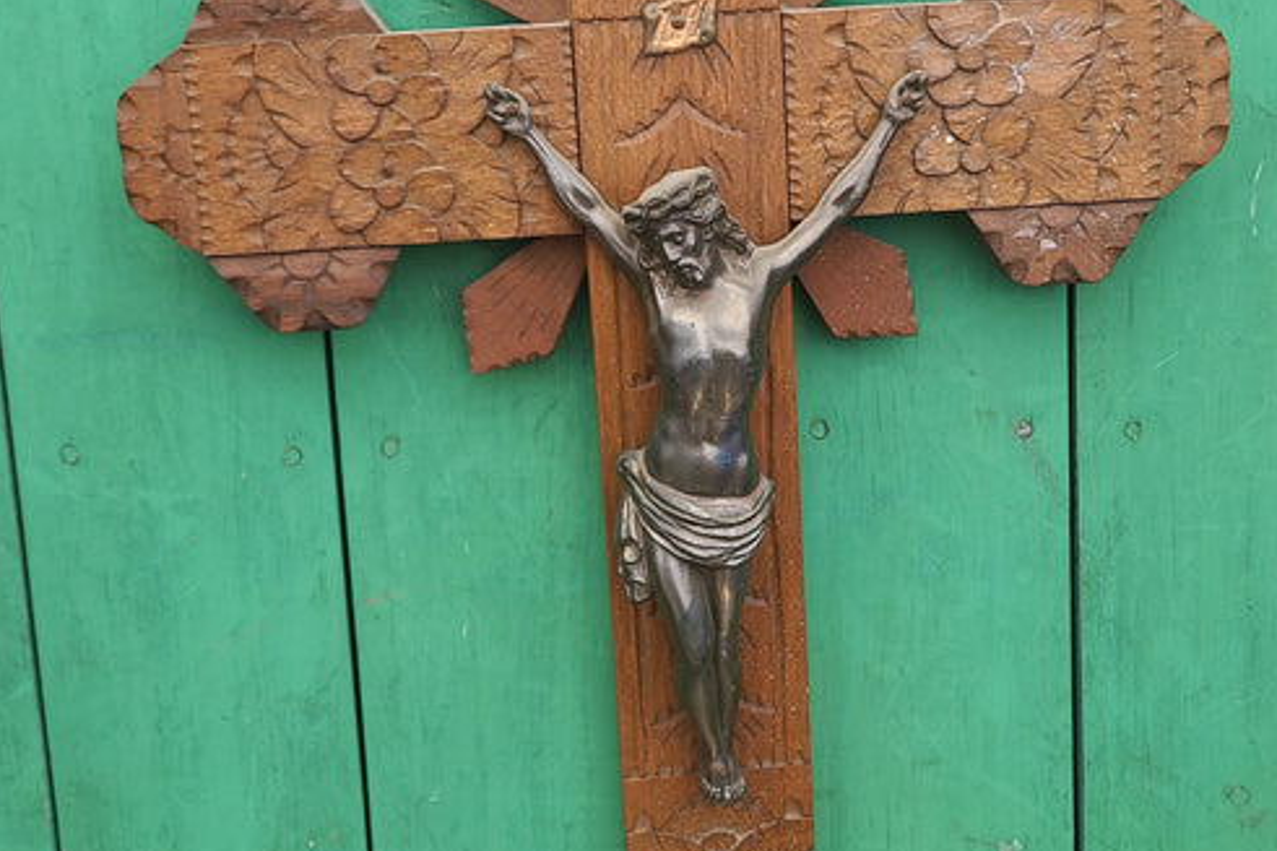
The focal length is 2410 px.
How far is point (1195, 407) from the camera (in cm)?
84.4
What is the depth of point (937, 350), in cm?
83.4
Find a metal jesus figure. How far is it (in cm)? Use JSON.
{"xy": [703, 396], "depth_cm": 77.2}
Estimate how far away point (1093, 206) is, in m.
0.803
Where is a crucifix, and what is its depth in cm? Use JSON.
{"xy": [680, 222], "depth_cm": 75.7}
